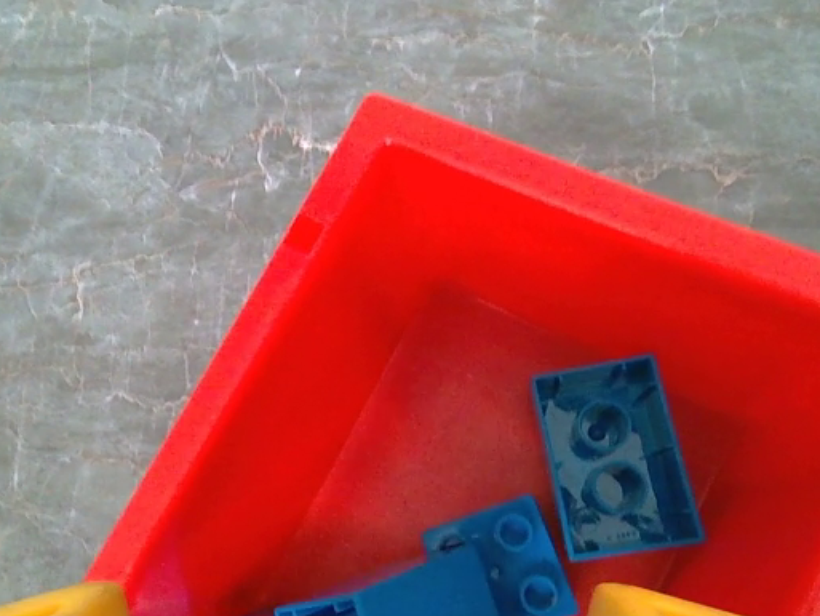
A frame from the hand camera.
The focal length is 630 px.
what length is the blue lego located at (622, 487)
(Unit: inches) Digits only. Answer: 1.9
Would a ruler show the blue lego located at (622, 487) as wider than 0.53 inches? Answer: yep
